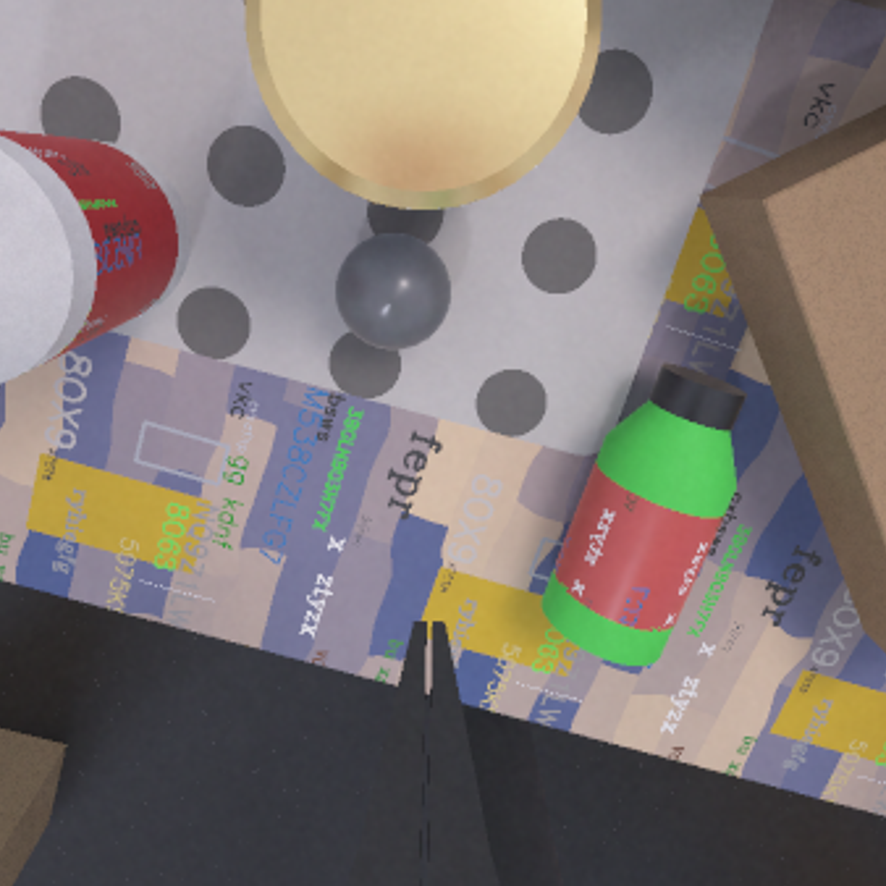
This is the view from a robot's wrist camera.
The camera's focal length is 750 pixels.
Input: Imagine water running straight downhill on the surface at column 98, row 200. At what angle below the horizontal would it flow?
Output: 90 degrees
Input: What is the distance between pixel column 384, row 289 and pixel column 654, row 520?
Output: 11.8 centimeters
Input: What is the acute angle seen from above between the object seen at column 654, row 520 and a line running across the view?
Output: 73 degrees
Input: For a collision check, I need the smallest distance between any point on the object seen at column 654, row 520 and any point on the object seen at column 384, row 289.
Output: 7.3 centimeters
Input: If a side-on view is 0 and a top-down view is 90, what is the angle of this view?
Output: 70 degrees
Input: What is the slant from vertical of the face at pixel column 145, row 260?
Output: 0 degrees
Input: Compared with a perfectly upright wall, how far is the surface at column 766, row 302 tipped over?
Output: 0 degrees
